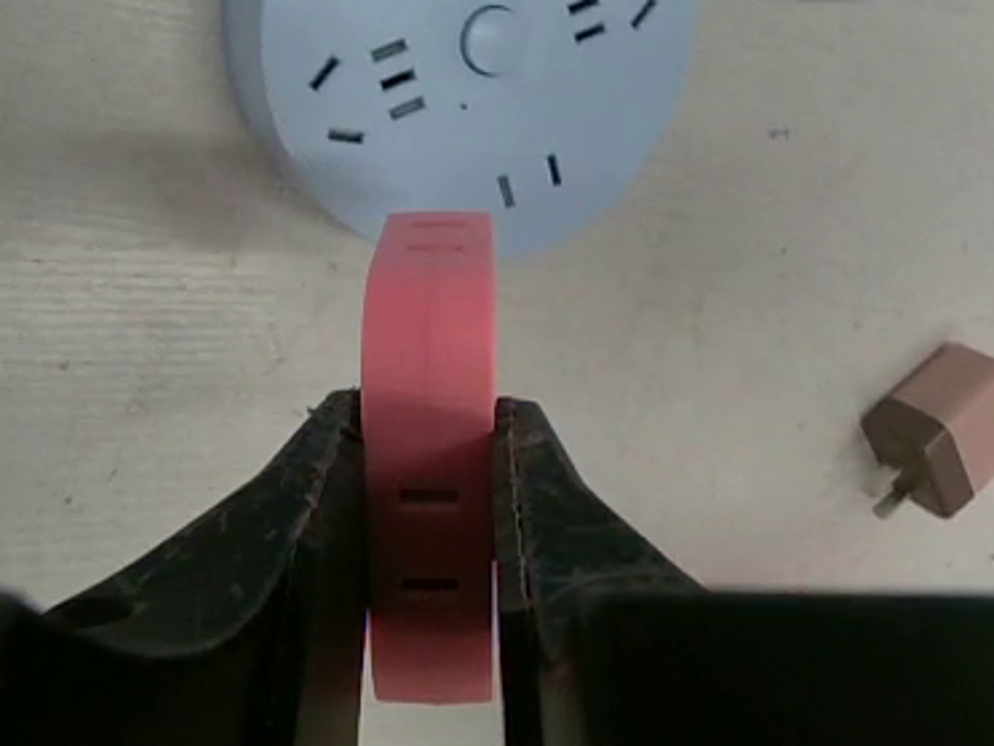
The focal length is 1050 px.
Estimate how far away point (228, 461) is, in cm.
26.2
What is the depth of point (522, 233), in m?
0.242
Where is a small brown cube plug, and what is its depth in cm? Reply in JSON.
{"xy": [952, 426], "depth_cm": 33.9}
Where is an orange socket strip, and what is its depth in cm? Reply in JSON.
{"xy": [428, 327], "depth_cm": 13.0}
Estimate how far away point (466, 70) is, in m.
0.223
